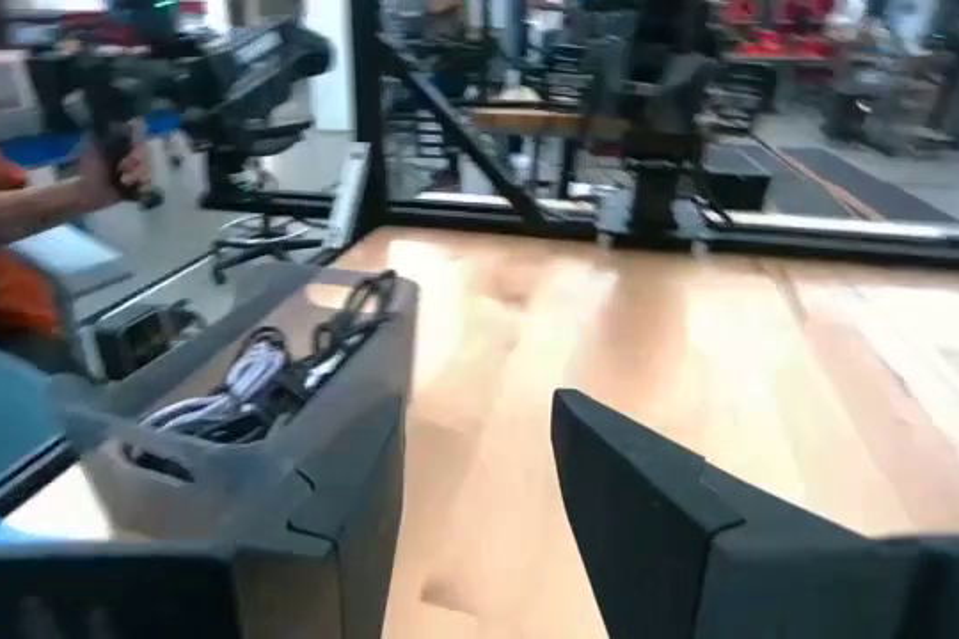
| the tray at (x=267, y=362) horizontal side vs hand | left |
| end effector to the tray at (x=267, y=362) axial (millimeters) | 248 |
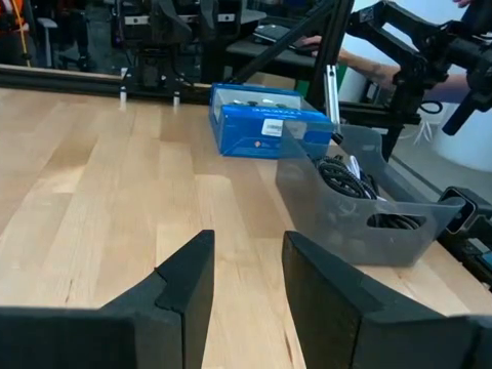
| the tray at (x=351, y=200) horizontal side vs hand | right |
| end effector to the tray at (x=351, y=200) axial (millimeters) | 176 |
